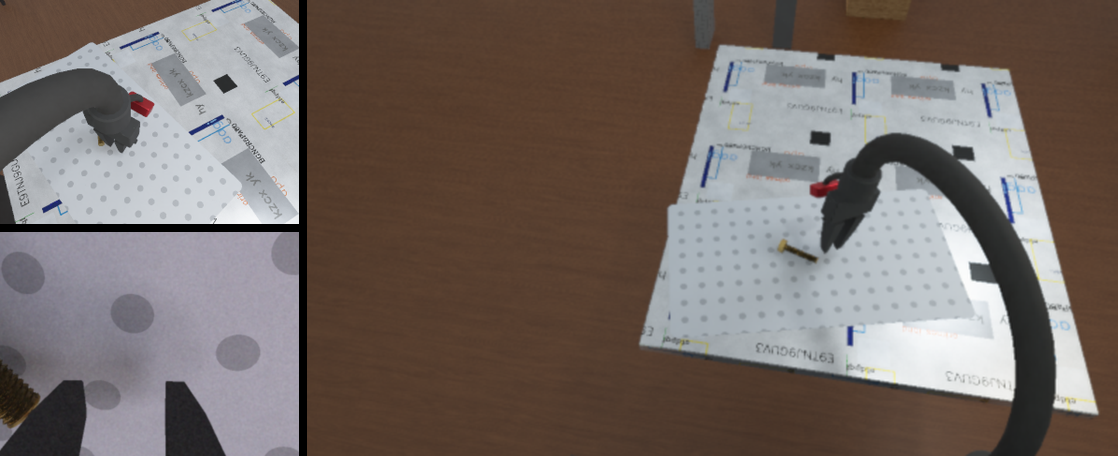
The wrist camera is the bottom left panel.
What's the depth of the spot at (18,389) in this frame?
Approximately 12.6 cm.
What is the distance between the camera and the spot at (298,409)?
Approximately 13.4 cm.
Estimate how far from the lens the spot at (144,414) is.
Approximately 14.5 cm.
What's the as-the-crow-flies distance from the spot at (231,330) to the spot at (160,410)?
Approximately 4.5 cm.
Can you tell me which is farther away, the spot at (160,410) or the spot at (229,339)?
The spot at (160,410).
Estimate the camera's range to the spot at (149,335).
Approximately 12.5 cm.
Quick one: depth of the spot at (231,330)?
Approximately 12.1 cm.
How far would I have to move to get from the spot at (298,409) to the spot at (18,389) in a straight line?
Approximately 10.2 cm.
